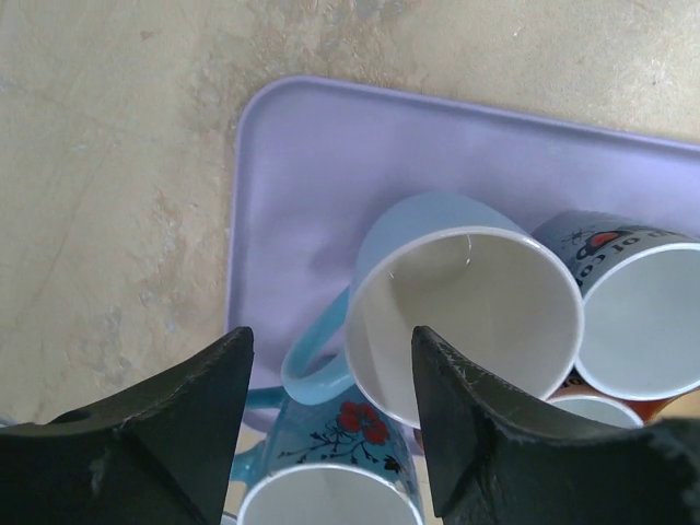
Measured from the camera, the farther of pixel (255, 310) and pixel (552, 291) is pixel (255, 310).
Depth comparison of pixel (376, 339) and pixel (181, 154): the farther is pixel (181, 154).
Checking pixel (187, 438) against pixel (37, 143), the farther from the camera turns out to be pixel (37, 143).
The estimated depth of pixel (528, 459) from the camera is 5.4 cm.
Going straight from pixel (376, 339) to pixel (187, 438) covers 10.6 cm.
Taking depth into account, pixel (181, 154) and pixel (552, 291) are 19.8 cm apart.
The vector from pixel (528, 459) to pixel (37, 143) has a length of 28.1 cm.
